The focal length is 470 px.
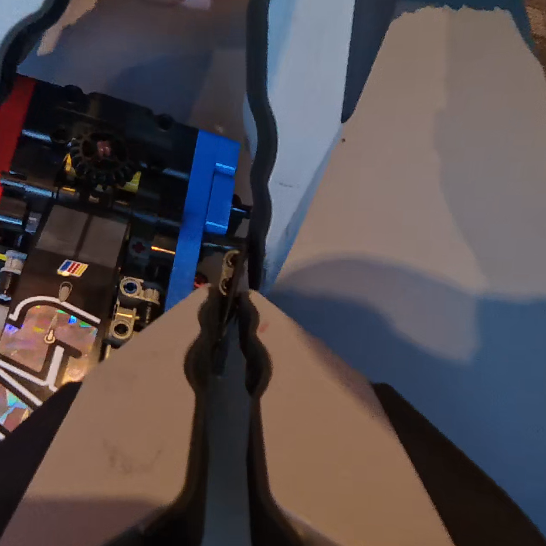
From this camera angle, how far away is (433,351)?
0.776 ft

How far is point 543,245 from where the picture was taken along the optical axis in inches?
11.45

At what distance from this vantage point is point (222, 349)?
144mm

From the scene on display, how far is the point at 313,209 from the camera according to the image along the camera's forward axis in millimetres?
244

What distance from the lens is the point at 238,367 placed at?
0.198 m

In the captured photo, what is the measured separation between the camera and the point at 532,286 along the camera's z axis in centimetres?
27.6

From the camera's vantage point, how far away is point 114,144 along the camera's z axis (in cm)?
15.7

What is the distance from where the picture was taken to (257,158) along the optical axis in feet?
0.522
